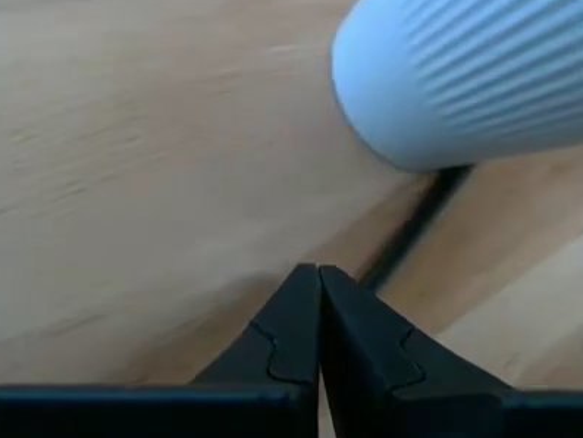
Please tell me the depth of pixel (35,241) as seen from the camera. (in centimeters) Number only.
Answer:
9.3
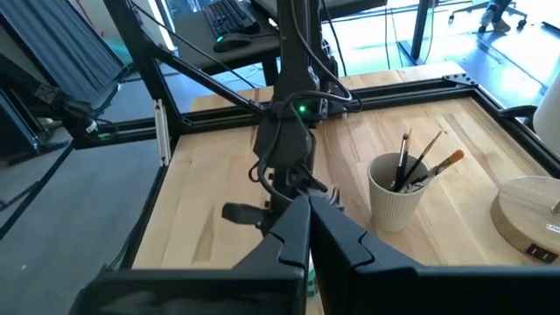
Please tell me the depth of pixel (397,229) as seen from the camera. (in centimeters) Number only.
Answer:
44.6
